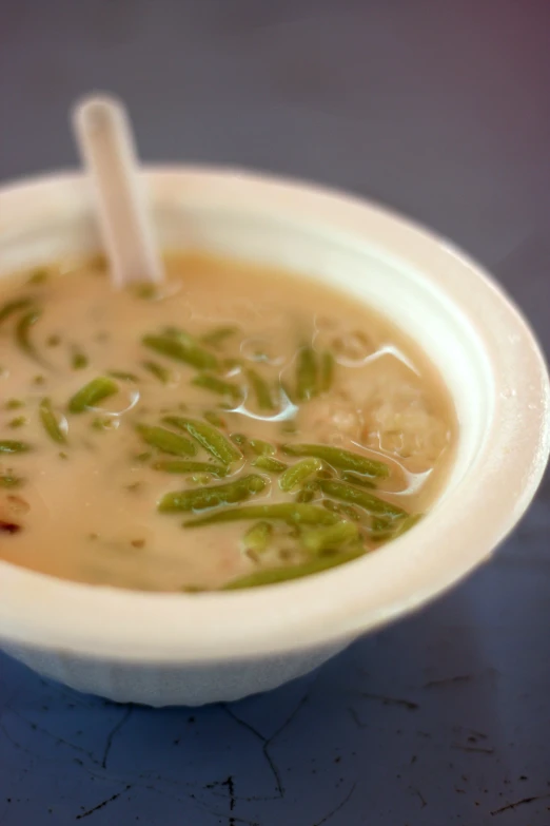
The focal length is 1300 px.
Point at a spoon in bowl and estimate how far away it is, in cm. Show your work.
Pixel: (117, 190)
Edge pixels: (94, 97), (142, 283)
Size in pixels = sqrt((142 - 94)**2 + (283 - 97)**2) = 192 px
Actual size ~ 5.2 cm
Depth = focal length * actual size / size in pixels = 1300 * 5.2 / 192 = 35.2 cm
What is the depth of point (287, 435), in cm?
31.0
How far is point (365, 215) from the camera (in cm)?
35.0
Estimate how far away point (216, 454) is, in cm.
29.9
